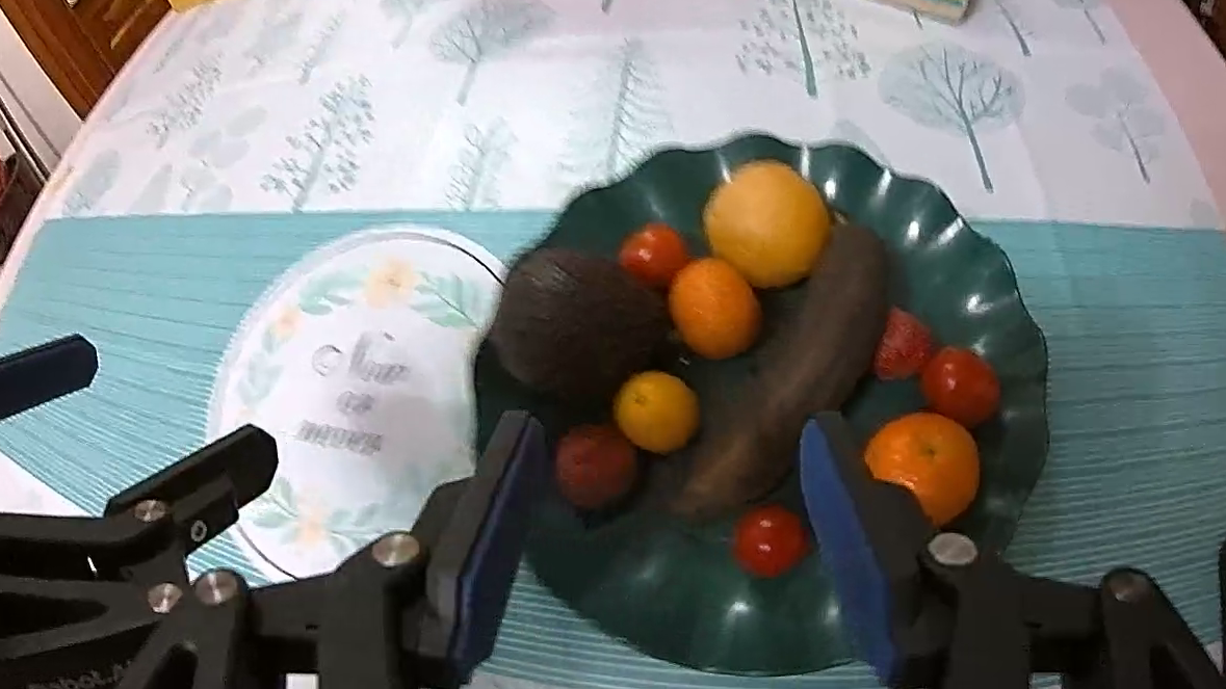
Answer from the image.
Operator: Suppose each object is pasted where the other one was. Is the red cherry tomato at (770, 542) now to the right or left of the avocado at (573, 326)? Format: JSON
Robot: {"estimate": "left"}
Operator: Measuring distance in pixels from the image's bottom edge, which of the avocado or the red cherry tomato at (770, 542) is closer? Format: JSON
Robot: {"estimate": "the red cherry tomato"}
Operator: To make the red cherry tomato at (770, 542)'s bounding box enclose the avocado as well, do you extend it on the right or left side? Format: JSON
Robot: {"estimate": "left"}
Operator: Sweeping your gaze up the frame from its lower edge, which would you notice first, the red cherry tomato at (770, 542) or the avocado? Format: JSON
Robot: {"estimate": "the red cherry tomato"}
